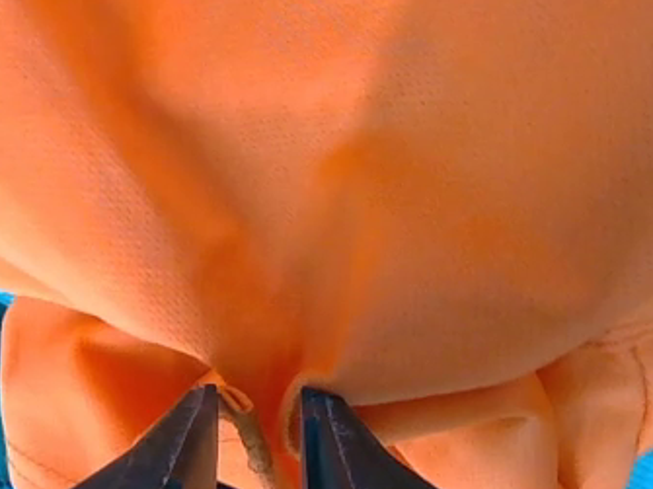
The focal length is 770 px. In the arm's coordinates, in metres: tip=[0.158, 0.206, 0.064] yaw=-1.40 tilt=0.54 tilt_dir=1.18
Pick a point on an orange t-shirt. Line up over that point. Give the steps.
Orange t-shirt: pixel (490, 145)
Going straight down, the gripper lands at: (278, 382)
Gap right in the image ≈ 0.031 m
Gap up in the image ≈ 0.049 m
Image right, in the arm's axes = (cos(yaw), sin(yaw)) = (cos(-1.40), sin(-1.40)) = (0.170, -0.985)
Image up, in the arm's axes = (-sin(yaw), cos(yaw)) = (0.985, 0.170)
Move = gap right × image right + gap up × image up = 0.031 × (0.170, -0.985) + 0.049 × (0.985, 0.170) = (0.054, -0.022) m
Goal = tip + move = (0.158, 0.206) + (0.054, -0.022) = (0.212, 0.184) m
Length of the move = √(0.054² + (-0.022)²) = 0.058 m
Lined up before moving (within 0.02 m)? 0.058 ≥ 0.02, so no
